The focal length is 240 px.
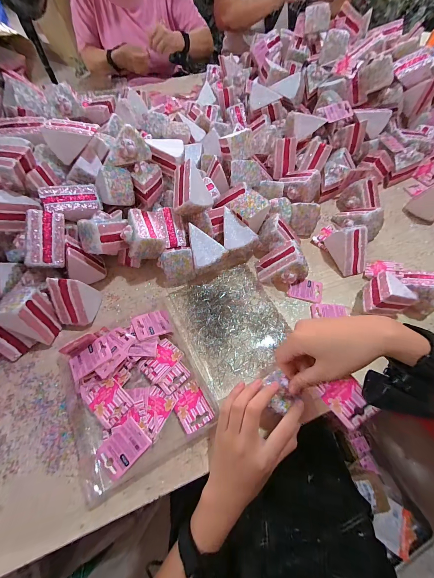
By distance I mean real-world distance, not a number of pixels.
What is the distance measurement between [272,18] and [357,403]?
133.2 cm

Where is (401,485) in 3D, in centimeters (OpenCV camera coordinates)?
(63.3, 67.6, 83.1)

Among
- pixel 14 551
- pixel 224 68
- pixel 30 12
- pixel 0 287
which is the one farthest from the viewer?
pixel 30 12

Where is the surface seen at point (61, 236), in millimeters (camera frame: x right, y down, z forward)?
(-251, -84, 390)

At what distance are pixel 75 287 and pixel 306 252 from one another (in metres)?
0.423

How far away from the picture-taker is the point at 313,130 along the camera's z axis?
580 millimetres

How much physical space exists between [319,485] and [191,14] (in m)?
1.461

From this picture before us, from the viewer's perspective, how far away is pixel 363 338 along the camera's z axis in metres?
0.240

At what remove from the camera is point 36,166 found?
15.60 inches

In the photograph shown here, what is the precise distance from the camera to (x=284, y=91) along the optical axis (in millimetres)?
625

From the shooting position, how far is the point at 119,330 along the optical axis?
1.264 feet

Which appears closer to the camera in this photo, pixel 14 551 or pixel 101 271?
pixel 14 551

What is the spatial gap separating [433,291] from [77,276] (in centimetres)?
57.6

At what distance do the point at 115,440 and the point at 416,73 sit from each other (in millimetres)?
1014

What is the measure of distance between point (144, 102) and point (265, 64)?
13.87 inches

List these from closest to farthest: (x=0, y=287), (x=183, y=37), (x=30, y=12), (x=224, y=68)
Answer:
1. (x=0, y=287)
2. (x=224, y=68)
3. (x=183, y=37)
4. (x=30, y=12)

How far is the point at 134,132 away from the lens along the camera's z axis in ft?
1.418

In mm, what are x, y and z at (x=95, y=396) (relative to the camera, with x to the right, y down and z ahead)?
(-170, 151, 338)

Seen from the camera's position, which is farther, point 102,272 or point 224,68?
point 224,68

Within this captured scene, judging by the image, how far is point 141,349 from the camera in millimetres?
364

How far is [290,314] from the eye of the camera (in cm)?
42.1

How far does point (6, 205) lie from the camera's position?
0.360 m

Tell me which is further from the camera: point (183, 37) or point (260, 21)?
point (260, 21)
